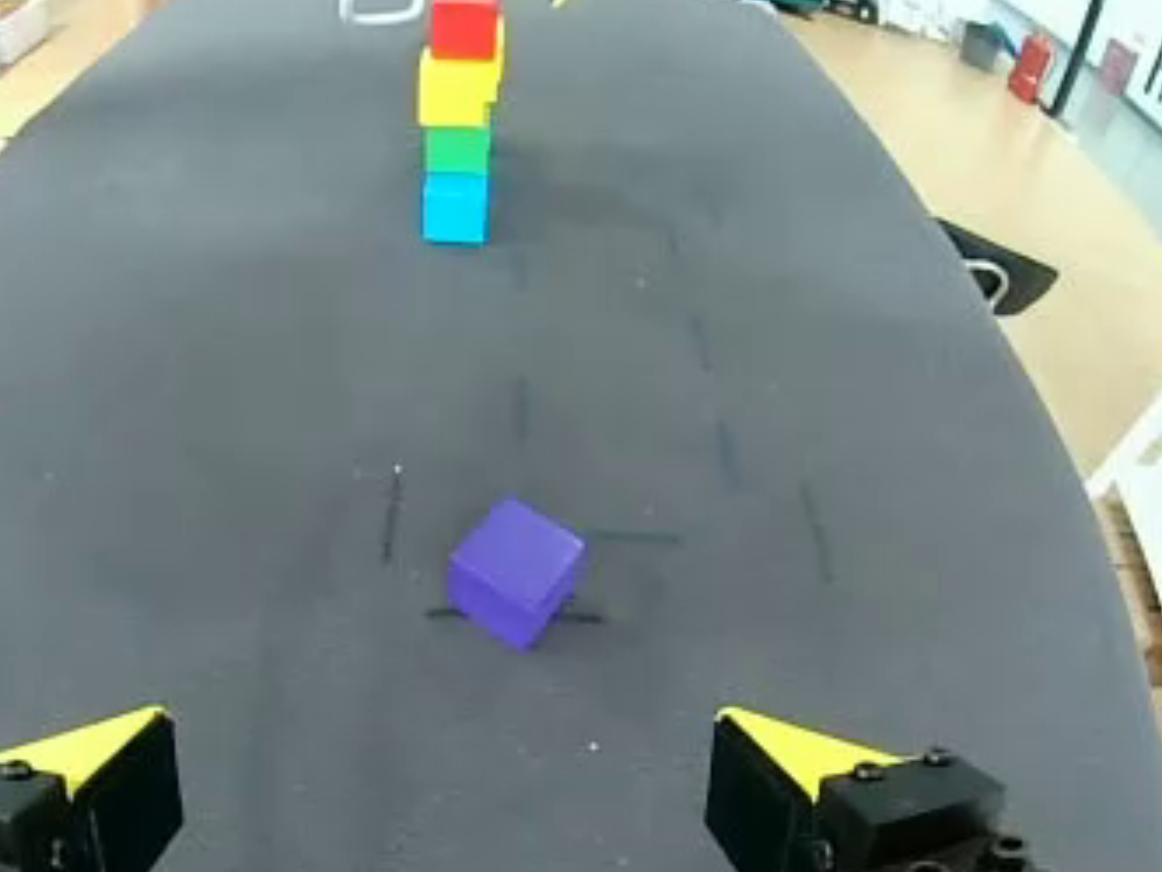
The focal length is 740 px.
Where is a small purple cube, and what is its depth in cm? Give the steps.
Position in the image: (512, 572)
Opposite edges: (476, 622), (552, 521)
Apparent size = sqrt((552 - 476)^2 + (622 - 521)^2) = 126 px
Real size: about 3.9 cm
Depth = focal length * real size / apparent size = 740 * 3.9 / 126 = 22.9 cm
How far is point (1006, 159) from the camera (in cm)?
231.4
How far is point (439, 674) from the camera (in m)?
0.22
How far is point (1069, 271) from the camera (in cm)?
184.2
